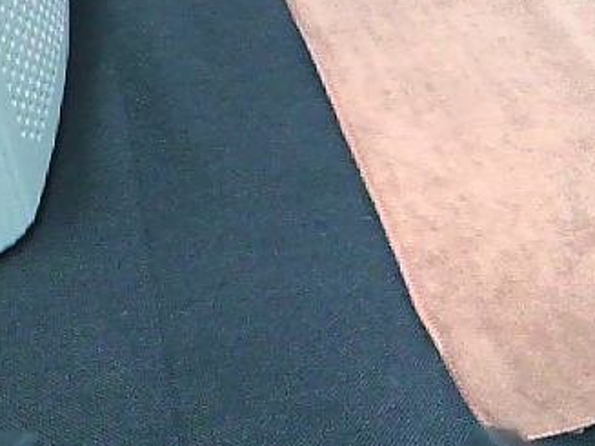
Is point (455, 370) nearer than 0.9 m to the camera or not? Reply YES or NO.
YES.
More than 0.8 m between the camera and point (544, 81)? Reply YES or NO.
NO.
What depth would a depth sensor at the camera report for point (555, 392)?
0.415 m.
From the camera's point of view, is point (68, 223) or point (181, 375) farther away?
Point (68, 223).
